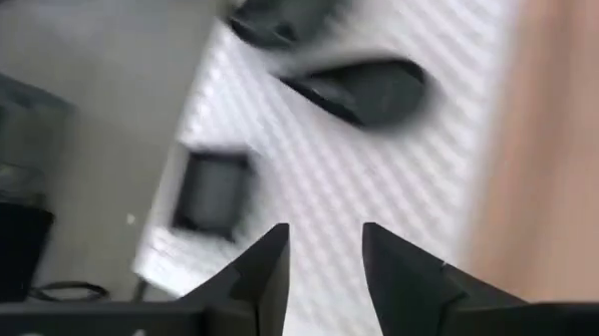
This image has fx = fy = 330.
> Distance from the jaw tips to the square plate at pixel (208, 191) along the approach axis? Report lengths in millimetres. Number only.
100
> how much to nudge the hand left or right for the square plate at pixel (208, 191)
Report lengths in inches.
2.7 to the left
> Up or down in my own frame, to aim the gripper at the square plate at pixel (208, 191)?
down
